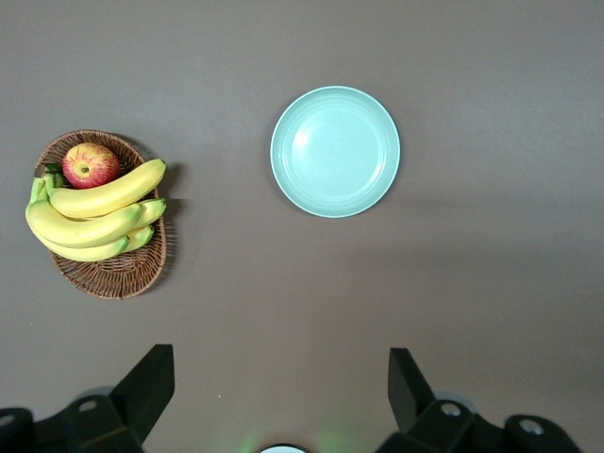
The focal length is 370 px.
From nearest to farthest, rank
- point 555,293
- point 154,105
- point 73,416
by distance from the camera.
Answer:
1. point 73,416
2. point 154,105
3. point 555,293

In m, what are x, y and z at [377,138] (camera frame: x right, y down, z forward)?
(0.112, -0.144, 0.569)

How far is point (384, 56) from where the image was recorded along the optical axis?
55.1 cm

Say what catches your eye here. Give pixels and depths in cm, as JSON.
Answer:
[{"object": "wicker basket", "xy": [113, 274], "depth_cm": 63.0}, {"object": "mint-green plate", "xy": [335, 152], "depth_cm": 57.8}]

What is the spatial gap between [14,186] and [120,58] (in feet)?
0.94

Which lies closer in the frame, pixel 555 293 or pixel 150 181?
pixel 150 181

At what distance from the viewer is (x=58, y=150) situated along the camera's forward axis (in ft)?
1.87

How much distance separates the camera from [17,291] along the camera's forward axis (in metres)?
0.66

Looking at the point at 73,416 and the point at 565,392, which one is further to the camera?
the point at 565,392

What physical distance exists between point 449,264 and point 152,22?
610 mm

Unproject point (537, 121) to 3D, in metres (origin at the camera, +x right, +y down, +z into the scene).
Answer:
(0.360, -0.169, 0.562)

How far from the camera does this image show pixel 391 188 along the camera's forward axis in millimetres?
592

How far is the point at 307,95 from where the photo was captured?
1.793ft

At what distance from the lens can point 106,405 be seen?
108mm

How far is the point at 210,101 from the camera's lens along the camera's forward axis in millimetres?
574

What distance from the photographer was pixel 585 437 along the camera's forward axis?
0.67 meters

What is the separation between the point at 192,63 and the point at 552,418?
87.6cm

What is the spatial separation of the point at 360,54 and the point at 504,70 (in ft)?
0.72
